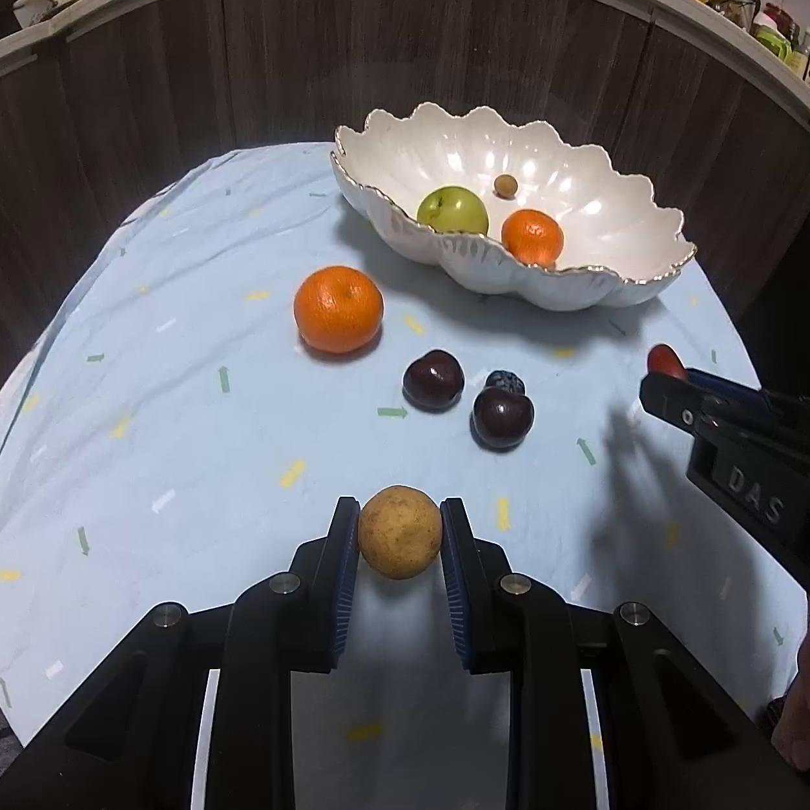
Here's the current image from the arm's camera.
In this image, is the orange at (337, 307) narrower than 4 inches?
yes

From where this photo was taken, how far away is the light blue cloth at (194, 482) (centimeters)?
16.3 centimeters

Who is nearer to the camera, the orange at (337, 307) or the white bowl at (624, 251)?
the orange

